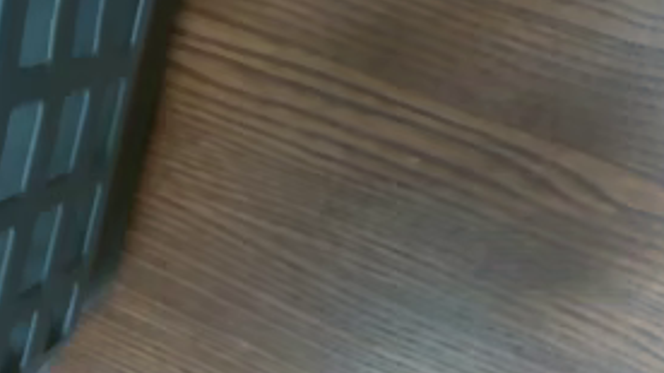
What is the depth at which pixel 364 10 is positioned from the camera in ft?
0.90

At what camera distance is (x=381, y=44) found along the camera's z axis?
0.904 feet

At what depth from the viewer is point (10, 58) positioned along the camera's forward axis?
0.639ft

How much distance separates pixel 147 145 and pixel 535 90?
0.15 meters

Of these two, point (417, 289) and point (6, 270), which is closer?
point (6, 270)

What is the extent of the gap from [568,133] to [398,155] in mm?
62

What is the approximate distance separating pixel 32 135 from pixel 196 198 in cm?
10.1

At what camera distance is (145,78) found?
0.30m

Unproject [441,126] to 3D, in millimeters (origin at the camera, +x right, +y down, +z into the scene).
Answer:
(39, -21, 274)

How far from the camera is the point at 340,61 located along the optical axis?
0.926ft

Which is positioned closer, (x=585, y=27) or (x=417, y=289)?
(x=585, y=27)

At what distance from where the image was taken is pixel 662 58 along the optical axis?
243mm

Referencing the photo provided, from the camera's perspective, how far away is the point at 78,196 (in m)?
0.26

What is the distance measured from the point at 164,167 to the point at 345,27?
0.298ft

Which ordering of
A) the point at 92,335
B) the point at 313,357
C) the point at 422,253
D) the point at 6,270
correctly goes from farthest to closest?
1. the point at 92,335
2. the point at 313,357
3. the point at 422,253
4. the point at 6,270

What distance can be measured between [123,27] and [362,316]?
13.3 centimetres

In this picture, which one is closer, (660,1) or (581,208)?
(660,1)

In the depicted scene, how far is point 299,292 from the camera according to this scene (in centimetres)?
30.8

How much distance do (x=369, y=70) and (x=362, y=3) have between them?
0.078ft

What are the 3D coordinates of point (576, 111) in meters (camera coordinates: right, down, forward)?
(0.083, -0.025, 0.257)

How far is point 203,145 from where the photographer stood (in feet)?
1.01

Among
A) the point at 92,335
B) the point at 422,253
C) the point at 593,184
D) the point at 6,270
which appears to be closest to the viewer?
the point at 6,270

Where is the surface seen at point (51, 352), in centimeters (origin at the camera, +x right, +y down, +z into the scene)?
(-9.2, 5.5, 28.5)
